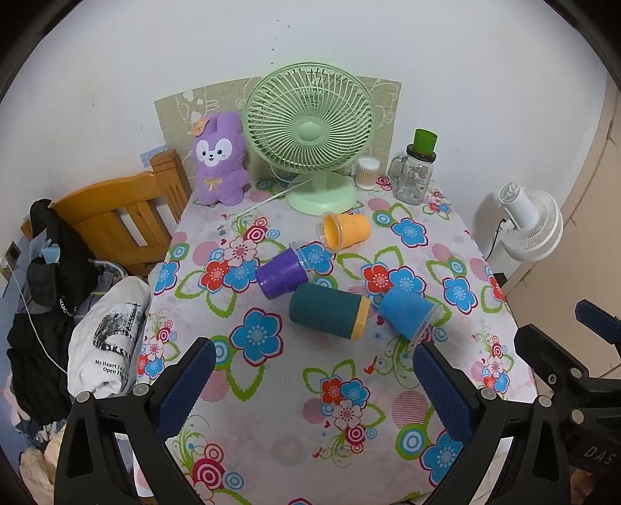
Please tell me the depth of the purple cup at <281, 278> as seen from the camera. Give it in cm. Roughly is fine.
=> 36
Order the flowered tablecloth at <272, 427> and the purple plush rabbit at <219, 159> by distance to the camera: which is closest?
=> flowered tablecloth
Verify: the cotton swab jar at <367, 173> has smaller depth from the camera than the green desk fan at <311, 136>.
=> no
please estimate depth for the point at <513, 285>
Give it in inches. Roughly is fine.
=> 44
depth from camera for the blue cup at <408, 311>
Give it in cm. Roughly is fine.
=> 32
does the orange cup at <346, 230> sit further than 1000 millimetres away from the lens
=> no
